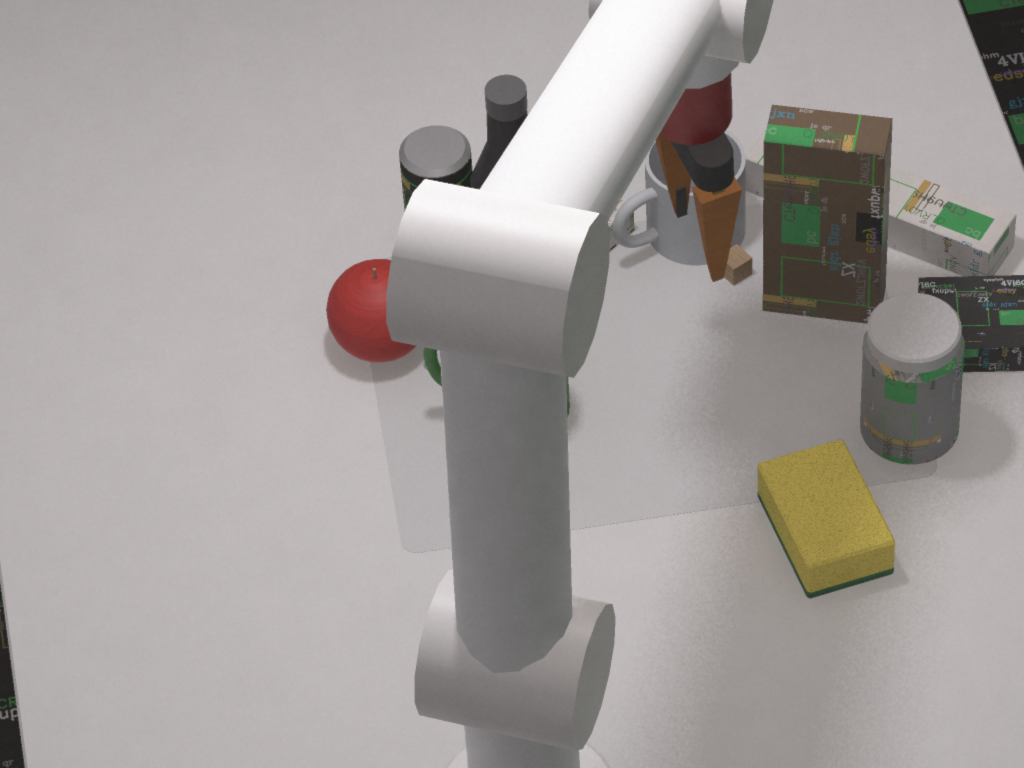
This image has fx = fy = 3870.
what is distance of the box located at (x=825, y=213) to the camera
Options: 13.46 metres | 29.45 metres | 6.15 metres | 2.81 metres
2.81 metres
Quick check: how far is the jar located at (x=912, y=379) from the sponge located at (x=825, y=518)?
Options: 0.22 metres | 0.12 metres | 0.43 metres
0.12 metres
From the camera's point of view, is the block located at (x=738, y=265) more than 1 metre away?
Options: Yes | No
Yes
